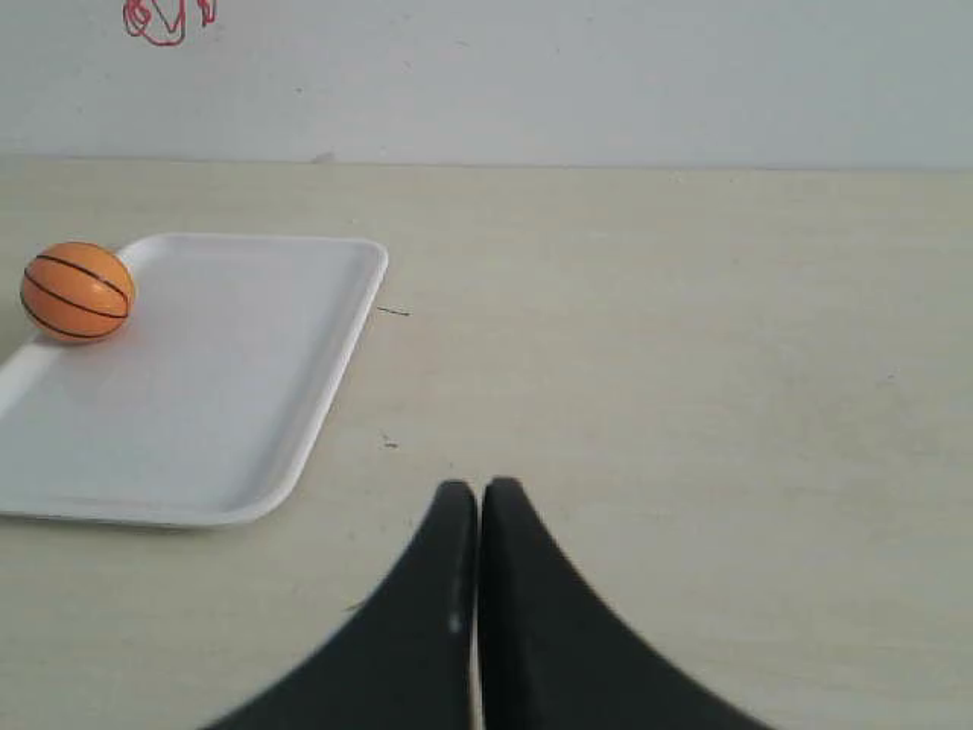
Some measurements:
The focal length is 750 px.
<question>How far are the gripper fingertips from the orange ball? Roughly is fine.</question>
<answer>40 cm away.</answer>
